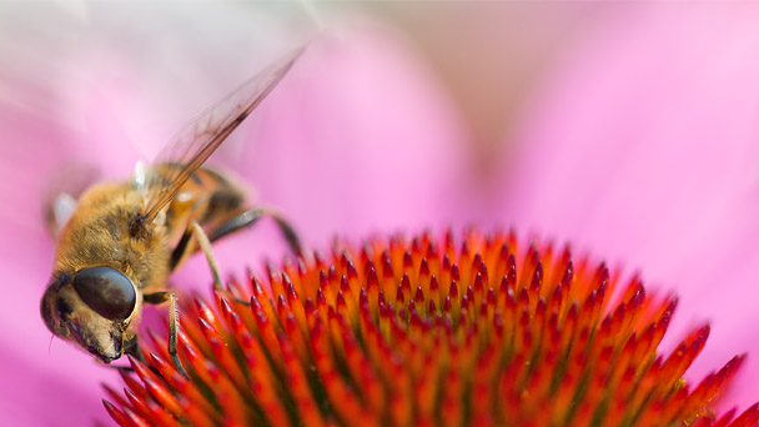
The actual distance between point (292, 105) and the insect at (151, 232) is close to 1.1 inches.
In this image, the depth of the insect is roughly 2.9 inches.
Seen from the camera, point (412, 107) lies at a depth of 3.9 inches.
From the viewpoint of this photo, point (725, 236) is 3.4 inches away.
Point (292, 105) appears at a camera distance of 3.9 inches.
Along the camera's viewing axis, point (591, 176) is 3.6 inches out.
